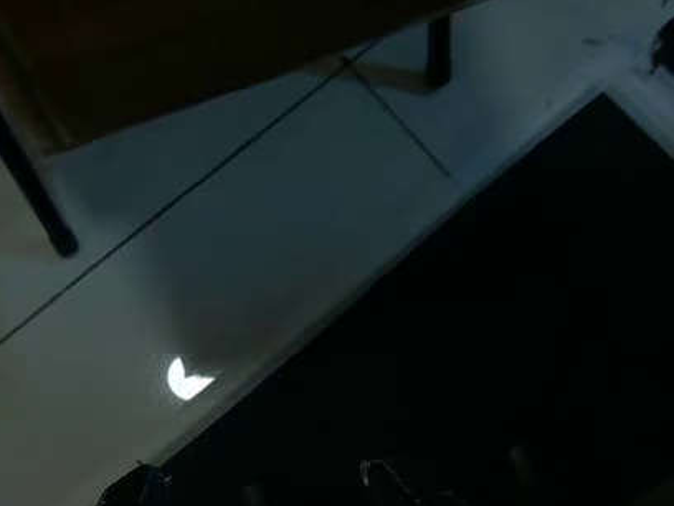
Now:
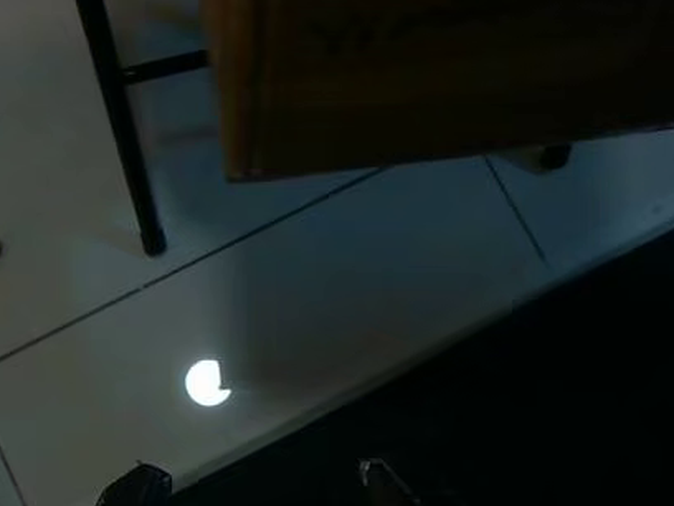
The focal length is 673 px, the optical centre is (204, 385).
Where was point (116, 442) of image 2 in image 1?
[71, 448]
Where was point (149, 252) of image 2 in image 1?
[62, 253]
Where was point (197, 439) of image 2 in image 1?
[149, 427]
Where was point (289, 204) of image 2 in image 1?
[190, 177]
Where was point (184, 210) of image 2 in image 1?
[88, 206]
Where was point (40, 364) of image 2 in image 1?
out of view
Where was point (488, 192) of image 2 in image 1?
[381, 123]
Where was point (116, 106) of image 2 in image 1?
out of view
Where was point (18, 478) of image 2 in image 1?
out of view
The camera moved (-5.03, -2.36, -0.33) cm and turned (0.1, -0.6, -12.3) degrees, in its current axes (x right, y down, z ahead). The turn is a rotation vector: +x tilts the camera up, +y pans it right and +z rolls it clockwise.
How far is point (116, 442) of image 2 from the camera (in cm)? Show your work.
In image 1: (71, 448)
Lens distortion: small
Corrected for the turn = (71, 448) rotated by (-0.1, 0.6, 12.3) degrees = (68, 420)
Shift in x = 68 - 116 = -48 px
Pixels from centre = 68 - 204 = -136 px
Depth = (focal length * move right - pixels from centre * move ahead) / shift = (673 * (-5.03) - (-136) * (-0.33)) / (-48) = (-3385.19 - 44.88) / (-48) = -3430.07 / (-48) = 71.5 cm
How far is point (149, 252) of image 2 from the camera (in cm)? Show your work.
In image 1: (62, 253)
Lens distortion: small
Corrected for the turn = (62, 253) rotated by (-0.1, 0.6, 12.3) degrees = (100, 228)
Shift in x = 100 - 149 = -49 px
Pixels from centre = 100 - 204 = -104 px
Depth = (focal length * move right - pixels from centre * move ahead) / shift = (673 * (-5.03) - (-104) * (-0.33)) / (-49) = (-3385.19 - 34.32) / (-49) = -3419.51 / (-49) = 69.8 cm
